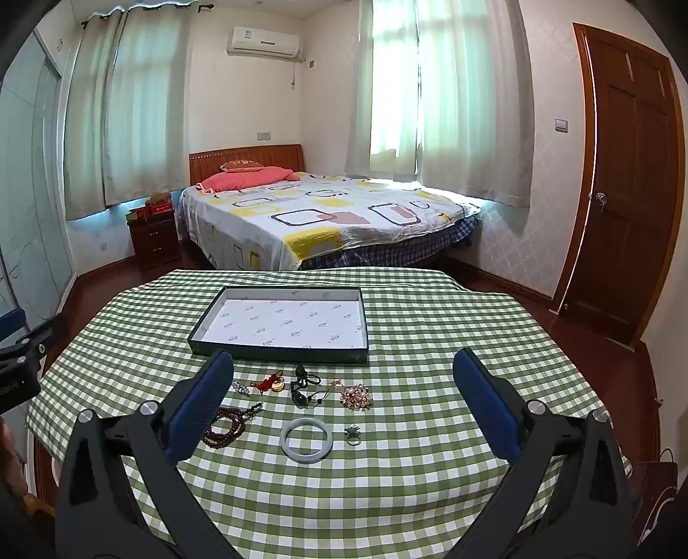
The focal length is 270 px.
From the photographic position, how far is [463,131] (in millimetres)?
1441

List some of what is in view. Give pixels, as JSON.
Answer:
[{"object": "pale bangle", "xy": [306, 440]}, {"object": "small ring", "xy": [353, 435]}]

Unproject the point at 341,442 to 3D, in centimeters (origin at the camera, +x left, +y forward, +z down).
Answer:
(0.3, 29.8, 21.6)

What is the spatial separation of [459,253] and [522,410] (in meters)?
1.987

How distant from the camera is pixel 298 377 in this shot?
395 mm

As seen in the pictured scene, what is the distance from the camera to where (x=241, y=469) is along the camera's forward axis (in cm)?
24.7

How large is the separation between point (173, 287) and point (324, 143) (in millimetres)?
2483

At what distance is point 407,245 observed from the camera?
1.209 m

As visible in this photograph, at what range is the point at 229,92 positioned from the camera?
212.0cm

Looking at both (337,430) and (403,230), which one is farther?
(403,230)

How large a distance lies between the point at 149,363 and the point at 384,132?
7.087 ft

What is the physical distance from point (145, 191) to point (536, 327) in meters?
2.848

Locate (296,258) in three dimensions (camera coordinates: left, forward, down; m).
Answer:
(0.148, 0.819, -0.060)

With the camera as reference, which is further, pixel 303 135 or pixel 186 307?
pixel 303 135

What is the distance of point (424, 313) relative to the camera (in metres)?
0.574

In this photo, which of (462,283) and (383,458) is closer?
(383,458)

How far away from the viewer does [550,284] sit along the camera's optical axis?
4.554 ft

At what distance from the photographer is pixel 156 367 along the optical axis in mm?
385
